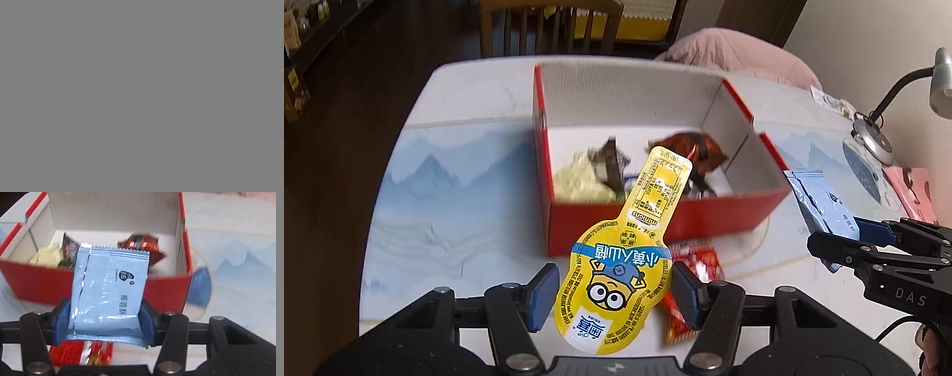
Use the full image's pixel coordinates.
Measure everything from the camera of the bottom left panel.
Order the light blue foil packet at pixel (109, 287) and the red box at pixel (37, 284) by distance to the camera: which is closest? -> light blue foil packet
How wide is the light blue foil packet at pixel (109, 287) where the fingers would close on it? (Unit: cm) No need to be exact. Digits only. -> 4
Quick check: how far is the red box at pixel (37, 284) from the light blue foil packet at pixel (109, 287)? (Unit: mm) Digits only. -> 223
